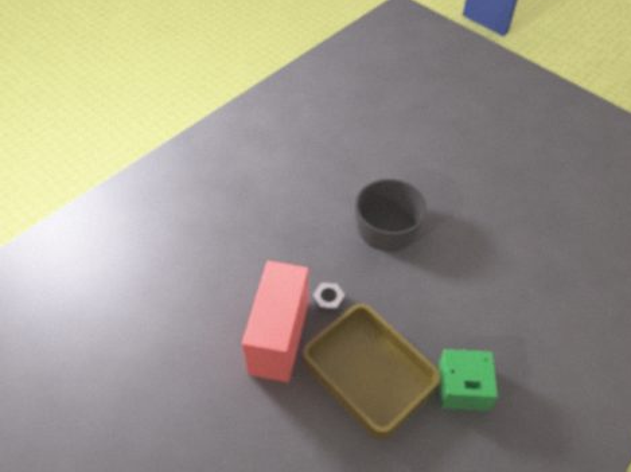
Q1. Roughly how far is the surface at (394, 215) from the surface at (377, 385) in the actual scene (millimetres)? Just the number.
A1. 286

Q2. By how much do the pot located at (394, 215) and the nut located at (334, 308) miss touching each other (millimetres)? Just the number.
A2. 92

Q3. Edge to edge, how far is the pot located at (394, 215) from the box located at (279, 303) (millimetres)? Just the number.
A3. 130

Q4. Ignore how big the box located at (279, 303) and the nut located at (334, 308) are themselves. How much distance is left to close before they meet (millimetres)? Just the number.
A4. 6

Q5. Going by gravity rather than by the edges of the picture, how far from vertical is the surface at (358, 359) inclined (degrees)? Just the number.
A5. 90

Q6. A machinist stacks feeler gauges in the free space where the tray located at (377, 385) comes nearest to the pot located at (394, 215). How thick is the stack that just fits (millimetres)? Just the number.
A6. 110

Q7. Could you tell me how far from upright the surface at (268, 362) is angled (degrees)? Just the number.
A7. 0

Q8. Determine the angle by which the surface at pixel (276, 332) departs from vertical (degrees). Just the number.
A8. 90

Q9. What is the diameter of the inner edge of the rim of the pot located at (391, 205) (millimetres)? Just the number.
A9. 100

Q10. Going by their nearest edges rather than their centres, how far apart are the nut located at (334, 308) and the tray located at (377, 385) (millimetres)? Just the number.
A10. 17

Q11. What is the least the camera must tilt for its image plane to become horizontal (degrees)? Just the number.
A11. 37

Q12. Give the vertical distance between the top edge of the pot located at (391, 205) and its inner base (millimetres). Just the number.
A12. 50

